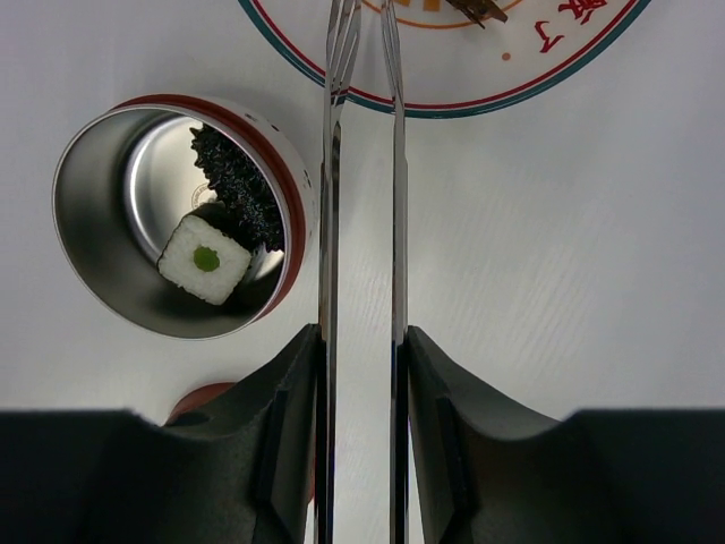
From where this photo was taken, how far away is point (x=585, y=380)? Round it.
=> 27 cm
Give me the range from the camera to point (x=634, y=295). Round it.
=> 25 cm
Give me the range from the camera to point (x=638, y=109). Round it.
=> 21 cm
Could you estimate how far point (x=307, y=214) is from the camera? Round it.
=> 21 cm
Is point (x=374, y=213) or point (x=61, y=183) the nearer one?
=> point (x=61, y=183)
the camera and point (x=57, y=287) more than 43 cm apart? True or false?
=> false
